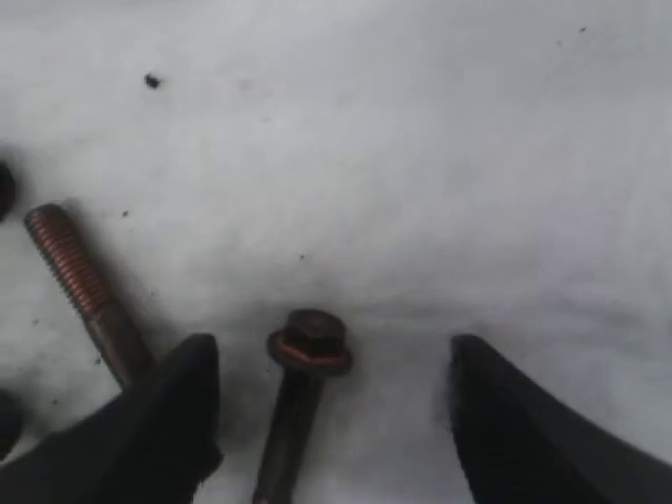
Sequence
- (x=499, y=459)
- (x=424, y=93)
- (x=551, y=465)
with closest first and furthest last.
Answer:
(x=551, y=465), (x=499, y=459), (x=424, y=93)

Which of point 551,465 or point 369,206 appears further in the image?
point 369,206

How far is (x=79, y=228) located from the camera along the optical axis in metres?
0.14

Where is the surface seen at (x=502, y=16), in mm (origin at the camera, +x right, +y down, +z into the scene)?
(40, -52, 127)

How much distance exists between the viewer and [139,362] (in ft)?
0.42

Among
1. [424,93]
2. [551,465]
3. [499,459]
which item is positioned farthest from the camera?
[424,93]

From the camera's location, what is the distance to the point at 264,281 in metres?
0.14

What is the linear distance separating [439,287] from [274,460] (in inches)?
2.43

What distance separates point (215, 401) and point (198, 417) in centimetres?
1.2

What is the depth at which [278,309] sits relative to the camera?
137 millimetres

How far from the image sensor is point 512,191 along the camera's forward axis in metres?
0.13

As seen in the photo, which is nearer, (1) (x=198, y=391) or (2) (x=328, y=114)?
(1) (x=198, y=391)

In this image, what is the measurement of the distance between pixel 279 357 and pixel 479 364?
48mm

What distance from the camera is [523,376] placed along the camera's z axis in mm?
97

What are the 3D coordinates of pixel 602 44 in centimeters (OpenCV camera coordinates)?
(6.5, -4.5, 12.7)

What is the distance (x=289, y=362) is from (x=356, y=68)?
0.245 ft

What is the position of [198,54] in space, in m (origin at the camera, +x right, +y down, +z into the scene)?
(-0.035, -0.044, 0.131)

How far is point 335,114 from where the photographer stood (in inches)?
5.18

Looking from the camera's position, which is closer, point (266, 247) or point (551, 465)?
point (551, 465)

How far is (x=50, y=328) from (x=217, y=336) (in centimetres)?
4.5

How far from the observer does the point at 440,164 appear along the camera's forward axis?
0.433ft

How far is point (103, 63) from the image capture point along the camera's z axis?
0.433 feet

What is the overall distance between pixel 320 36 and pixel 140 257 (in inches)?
2.92
